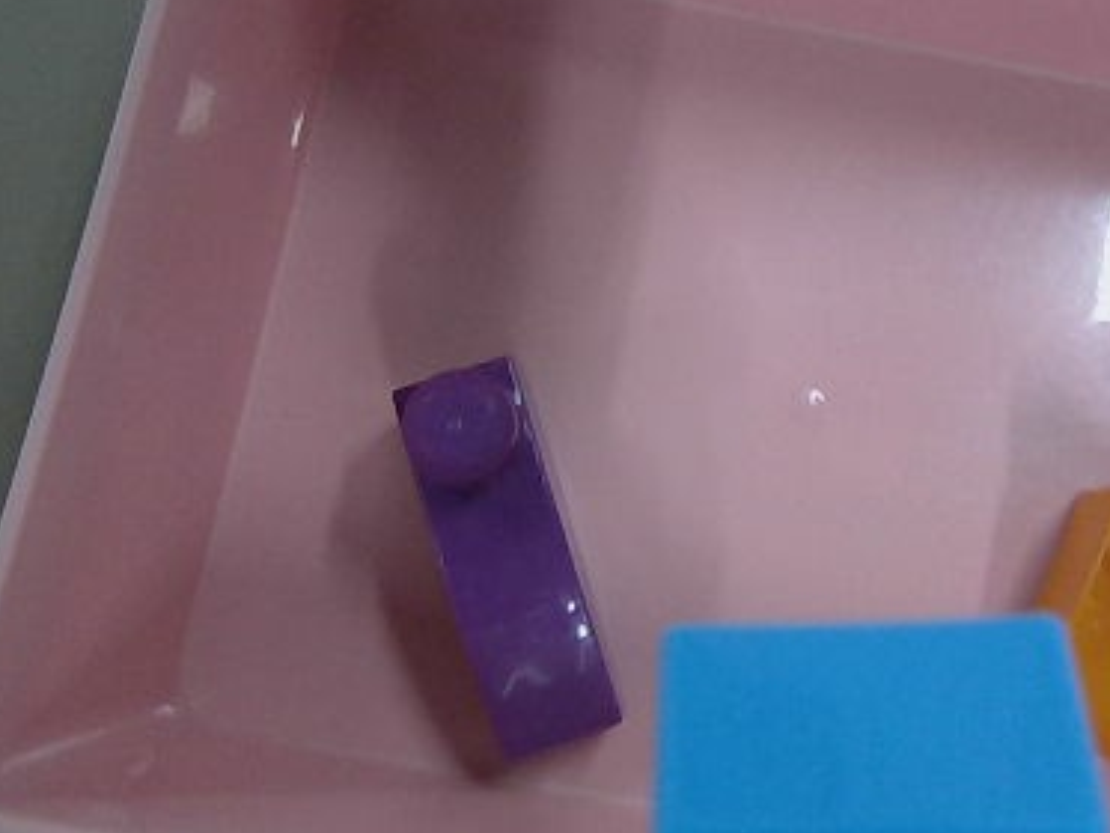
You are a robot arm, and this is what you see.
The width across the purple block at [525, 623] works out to 3.1 cm.
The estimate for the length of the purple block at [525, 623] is 9.8 cm.
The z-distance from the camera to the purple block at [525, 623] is 33.9 cm.
